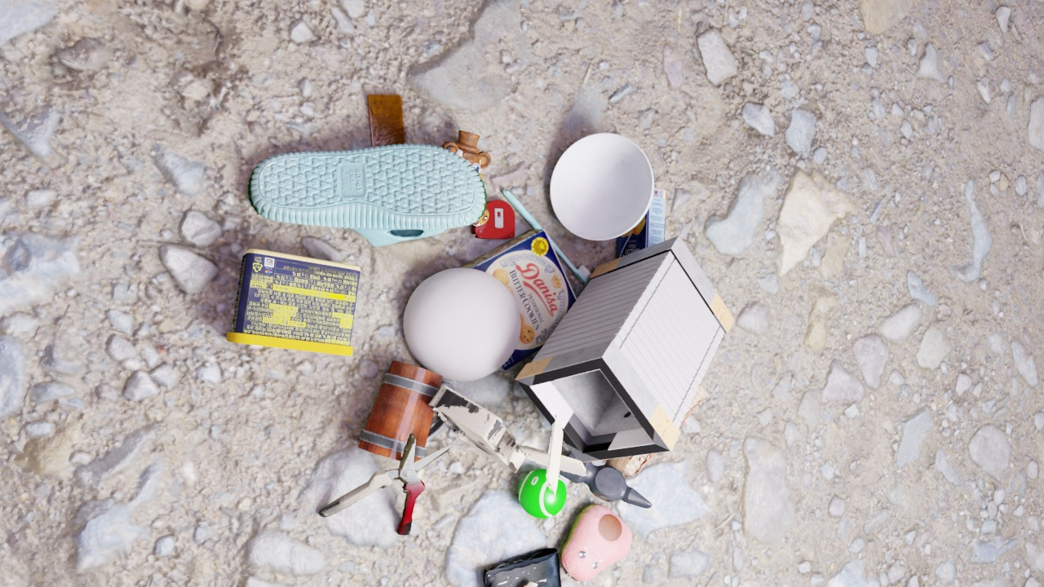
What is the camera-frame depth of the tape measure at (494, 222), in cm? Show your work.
Edges: (470, 230), (515, 230)
Physical size across the line of sight ≈ 5.9 cm
Size in pixels = 515 - 470 = 45 px
Focal length ≈ 750 px
Depth = focal length * physical size / size in pixels = 750 * 5.9 / 45 = 98.3 cm
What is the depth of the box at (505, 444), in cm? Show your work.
Edges: (433, 396), (587, 471)
Physical size across the line of sight ≈ 20.8 cm
Size in pixels = sqrt((587 - 433)^2 + (471 - 396)^2) = 171 px
Depth = focal length * physical size / size in pixels = 750 * 20.8 / 171 = 91.2 cm
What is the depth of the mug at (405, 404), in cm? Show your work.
Edges: (425, 369), (389, 457)
Physical size across the line of sight ≈ 11.9 cm
Size in pixels = sqrt((425 - 389)^2 + (457 - 369)^2) = 95 px
Depth = focal length * physical size / size in pixels = 750 * 11.9 / 95 = 93.9 cm
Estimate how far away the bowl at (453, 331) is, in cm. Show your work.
Edges: (402, 324), (520, 324)
Physical size across the line of sight ≈ 14.8 cm
Size in pixels = 520 - 402 = 118 px
Depth = focal length * physical size / size in pixels = 750 * 14.8 / 118 = 94.1 cm
